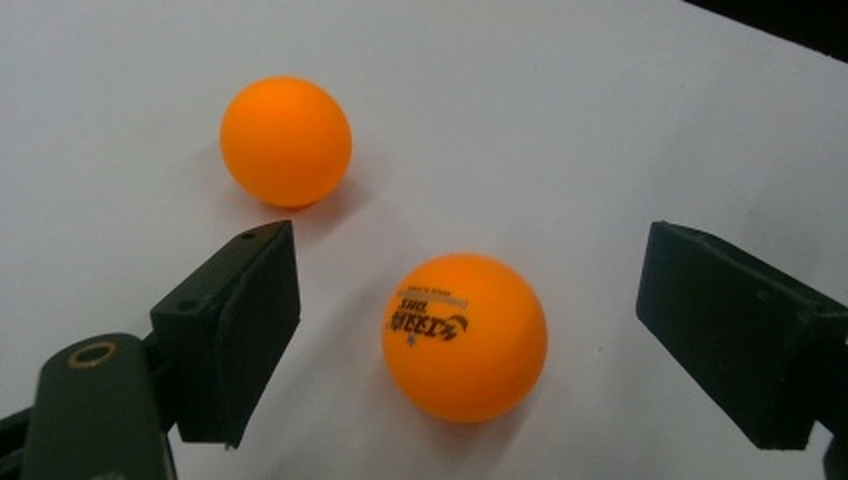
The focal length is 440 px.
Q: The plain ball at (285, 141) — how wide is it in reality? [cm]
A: 3.9
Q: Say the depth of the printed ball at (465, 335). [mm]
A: 89
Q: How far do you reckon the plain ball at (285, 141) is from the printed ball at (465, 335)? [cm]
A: 7.7
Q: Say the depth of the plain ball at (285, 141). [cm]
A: 12.4
